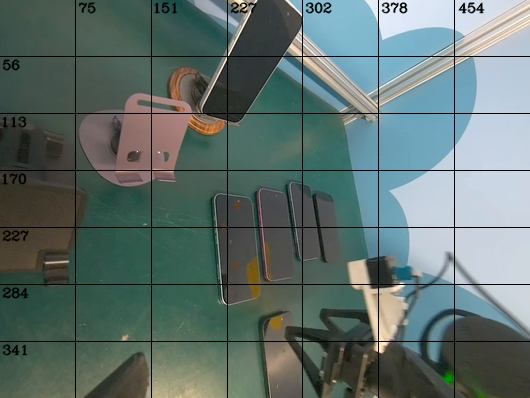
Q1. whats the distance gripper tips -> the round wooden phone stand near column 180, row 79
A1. 35.4 centimetres

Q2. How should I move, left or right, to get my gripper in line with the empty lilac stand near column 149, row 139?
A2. Left

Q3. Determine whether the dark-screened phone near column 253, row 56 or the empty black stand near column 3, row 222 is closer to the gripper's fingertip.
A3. The empty black stand

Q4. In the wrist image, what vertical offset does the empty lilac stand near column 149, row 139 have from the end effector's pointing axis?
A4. 5.0 centimetres up

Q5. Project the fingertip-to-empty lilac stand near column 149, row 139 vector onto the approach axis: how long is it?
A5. 17.2 centimetres

